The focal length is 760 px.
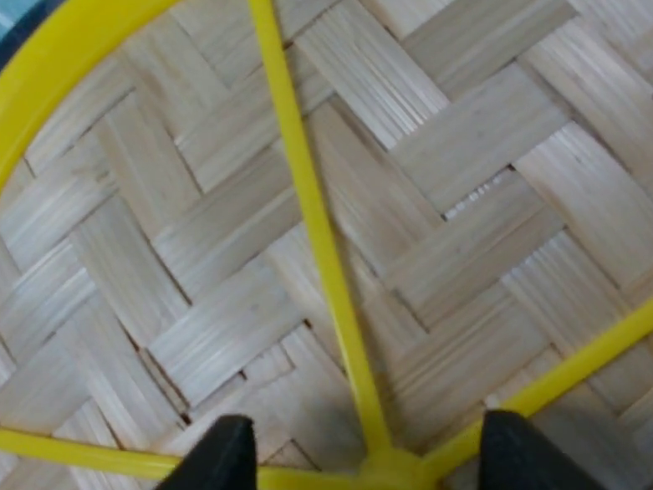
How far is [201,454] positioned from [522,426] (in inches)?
1.77

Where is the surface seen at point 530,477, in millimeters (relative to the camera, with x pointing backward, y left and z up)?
(-92, -25, -28)

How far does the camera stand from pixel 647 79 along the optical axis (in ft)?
0.417

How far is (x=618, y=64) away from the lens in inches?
5.05

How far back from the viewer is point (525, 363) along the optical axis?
125mm

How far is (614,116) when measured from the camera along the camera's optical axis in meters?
0.127

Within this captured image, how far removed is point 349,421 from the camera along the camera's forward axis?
130mm

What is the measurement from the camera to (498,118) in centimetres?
13.1

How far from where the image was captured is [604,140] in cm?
12.7

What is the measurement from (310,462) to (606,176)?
7.0cm

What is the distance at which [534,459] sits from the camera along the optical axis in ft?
0.313

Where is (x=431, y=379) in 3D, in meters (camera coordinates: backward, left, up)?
(-0.128, -0.018, -0.023)

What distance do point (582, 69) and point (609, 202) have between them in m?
0.023

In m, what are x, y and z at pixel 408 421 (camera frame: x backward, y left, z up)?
(-0.128, -0.014, -0.030)

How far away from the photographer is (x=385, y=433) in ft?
0.419

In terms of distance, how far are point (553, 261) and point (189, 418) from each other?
0.069 m
